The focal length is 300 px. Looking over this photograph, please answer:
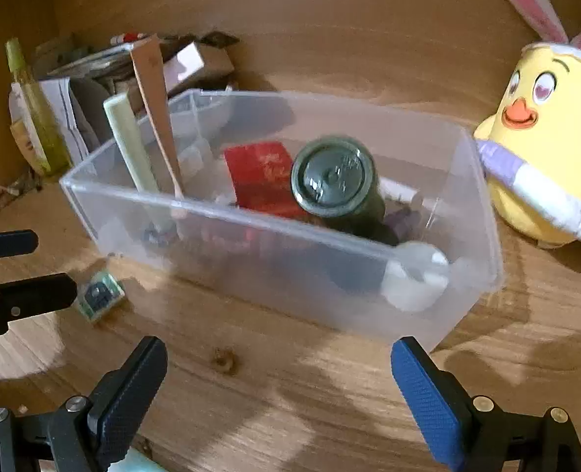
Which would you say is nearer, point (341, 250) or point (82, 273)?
point (341, 250)

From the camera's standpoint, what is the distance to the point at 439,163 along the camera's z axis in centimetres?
23.3

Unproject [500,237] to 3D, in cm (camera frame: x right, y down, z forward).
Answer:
(18.3, -0.2, 21.9)

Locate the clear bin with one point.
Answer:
[283,273]

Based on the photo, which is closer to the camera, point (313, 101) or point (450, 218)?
point (450, 218)

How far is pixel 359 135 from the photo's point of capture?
0.802ft

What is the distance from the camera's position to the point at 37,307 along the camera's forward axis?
0.106 m

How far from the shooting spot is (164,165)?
261 mm

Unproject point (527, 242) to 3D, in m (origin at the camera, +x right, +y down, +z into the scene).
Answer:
(0.216, 0.000, 0.215)

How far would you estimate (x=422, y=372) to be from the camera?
83 millimetres

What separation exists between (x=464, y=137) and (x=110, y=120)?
24.2 cm

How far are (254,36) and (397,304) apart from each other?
336 mm

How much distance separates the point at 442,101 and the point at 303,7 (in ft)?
0.609

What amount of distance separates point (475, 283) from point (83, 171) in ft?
0.791

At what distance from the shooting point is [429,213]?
0.243 m

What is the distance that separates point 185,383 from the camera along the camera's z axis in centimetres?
14.6

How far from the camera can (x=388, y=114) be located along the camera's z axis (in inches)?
8.71

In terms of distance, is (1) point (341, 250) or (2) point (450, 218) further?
(2) point (450, 218)
